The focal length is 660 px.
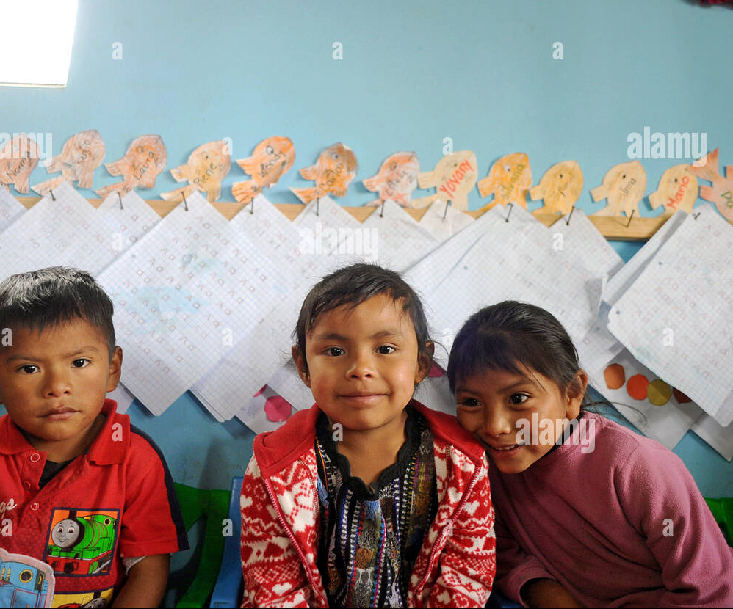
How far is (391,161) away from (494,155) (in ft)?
0.69

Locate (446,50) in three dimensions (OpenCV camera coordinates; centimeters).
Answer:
(17, -53, 136)

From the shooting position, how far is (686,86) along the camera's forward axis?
4.56 ft

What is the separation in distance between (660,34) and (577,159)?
35cm

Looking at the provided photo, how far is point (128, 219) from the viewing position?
1.25 metres

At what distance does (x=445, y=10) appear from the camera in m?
1.37

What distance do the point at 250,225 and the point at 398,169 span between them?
31 cm

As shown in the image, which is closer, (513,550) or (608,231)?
(513,550)

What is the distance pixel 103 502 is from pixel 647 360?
99 centimetres

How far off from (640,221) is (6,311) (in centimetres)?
116

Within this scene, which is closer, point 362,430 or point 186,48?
point 362,430

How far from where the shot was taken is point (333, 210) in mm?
1283

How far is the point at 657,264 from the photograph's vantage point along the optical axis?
1.30 meters

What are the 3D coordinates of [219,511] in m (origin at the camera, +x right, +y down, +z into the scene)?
(-0.26, 0.37, 1.19)

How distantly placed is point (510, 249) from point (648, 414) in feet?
1.35

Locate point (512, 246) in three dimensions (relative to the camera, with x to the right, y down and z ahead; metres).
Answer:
(0.29, -0.11, 1.30)

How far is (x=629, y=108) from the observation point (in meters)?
1.37

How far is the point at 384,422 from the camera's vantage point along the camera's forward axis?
3.16ft

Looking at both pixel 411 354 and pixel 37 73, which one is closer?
pixel 411 354

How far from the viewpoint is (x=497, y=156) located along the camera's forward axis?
1331 mm

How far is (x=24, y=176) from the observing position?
1.25 m
